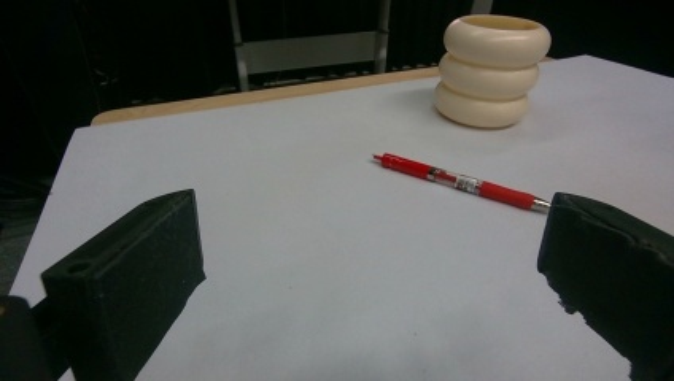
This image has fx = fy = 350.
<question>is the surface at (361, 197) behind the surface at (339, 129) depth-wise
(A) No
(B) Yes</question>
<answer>A</answer>
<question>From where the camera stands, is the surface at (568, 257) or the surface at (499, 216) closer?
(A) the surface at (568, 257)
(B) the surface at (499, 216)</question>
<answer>A</answer>
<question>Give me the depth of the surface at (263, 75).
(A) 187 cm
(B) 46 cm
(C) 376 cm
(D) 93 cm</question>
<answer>A</answer>
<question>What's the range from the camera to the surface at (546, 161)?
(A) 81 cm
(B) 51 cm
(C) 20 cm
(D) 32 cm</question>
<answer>D</answer>
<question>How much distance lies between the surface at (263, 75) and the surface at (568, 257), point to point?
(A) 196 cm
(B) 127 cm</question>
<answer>A</answer>
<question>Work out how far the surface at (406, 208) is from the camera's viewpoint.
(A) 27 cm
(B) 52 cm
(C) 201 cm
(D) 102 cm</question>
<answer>A</answer>
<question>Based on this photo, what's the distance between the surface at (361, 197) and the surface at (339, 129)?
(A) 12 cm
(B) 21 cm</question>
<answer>A</answer>
